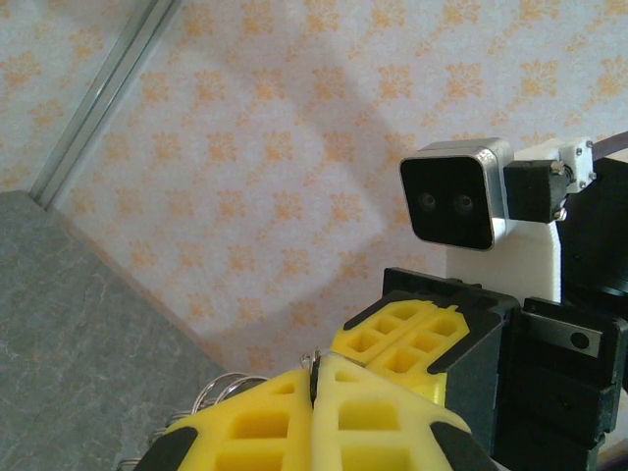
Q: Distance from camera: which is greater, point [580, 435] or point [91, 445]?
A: Point [91, 445]
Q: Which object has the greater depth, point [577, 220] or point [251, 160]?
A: Point [251, 160]
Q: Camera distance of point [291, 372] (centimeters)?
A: About 8.5 centimetres
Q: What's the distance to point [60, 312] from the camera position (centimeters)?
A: About 52.9 centimetres
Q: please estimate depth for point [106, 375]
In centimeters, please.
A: About 50.7 centimetres
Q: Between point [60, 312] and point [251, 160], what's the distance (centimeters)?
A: About 35.0 centimetres
